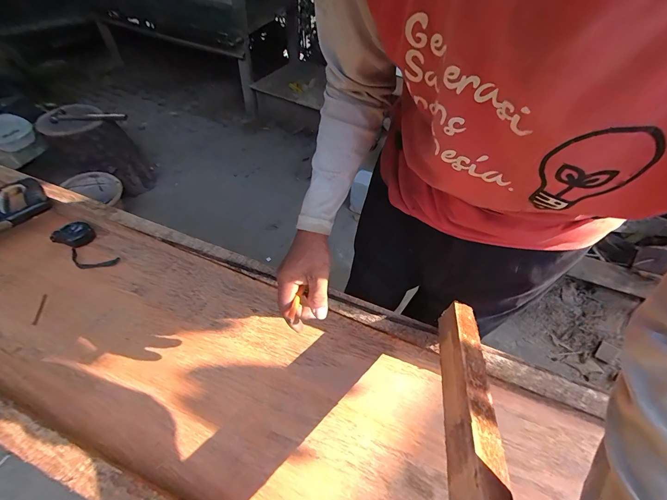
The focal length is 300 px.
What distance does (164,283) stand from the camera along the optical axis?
0.638 m

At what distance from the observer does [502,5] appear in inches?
6.87

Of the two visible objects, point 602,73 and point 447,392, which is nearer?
point 602,73

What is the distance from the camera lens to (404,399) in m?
0.521

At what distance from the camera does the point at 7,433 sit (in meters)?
0.413

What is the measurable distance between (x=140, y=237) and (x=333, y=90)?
0.536 meters

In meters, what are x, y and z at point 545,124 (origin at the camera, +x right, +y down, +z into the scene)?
(0.140, -0.083, 0.197)

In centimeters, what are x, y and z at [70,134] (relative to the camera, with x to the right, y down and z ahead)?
(-111.3, -48.7, 125.6)

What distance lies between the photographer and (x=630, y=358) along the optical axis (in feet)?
0.802

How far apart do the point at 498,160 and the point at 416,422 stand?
1.434 feet

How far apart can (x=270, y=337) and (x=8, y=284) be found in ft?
1.818

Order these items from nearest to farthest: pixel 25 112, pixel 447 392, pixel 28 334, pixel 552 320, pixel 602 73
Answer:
pixel 602 73
pixel 447 392
pixel 28 334
pixel 552 320
pixel 25 112

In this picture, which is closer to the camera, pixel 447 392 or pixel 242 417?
pixel 447 392

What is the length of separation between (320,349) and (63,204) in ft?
2.272

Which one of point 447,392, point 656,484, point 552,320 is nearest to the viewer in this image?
point 656,484

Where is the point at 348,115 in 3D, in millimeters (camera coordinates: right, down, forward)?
(20, -187, 413)

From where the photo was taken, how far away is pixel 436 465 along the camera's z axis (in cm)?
46.3

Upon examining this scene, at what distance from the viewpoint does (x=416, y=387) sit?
535mm

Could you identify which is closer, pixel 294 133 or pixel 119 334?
pixel 119 334

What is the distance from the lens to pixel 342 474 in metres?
0.451

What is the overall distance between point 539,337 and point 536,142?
1148 mm

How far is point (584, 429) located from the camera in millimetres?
507

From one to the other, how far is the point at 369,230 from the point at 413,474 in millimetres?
429
